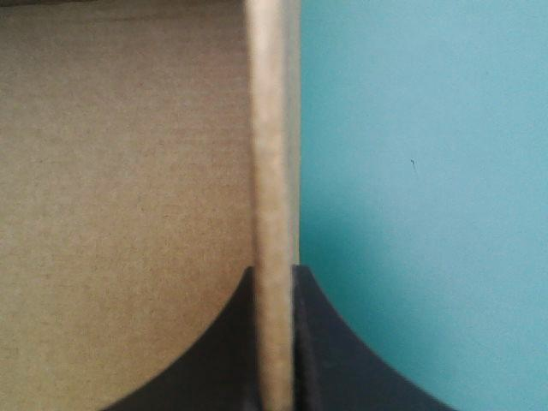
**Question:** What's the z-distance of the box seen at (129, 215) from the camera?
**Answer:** That's 158 mm.

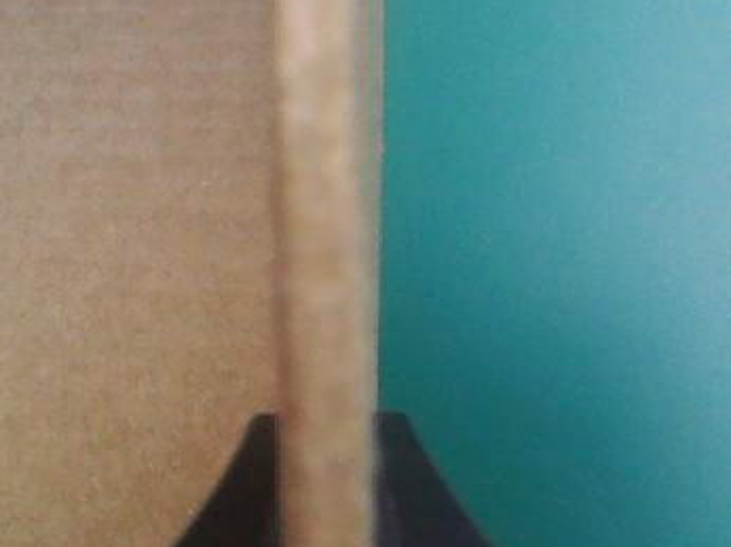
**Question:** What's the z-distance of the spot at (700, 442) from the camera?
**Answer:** That's 291 mm.

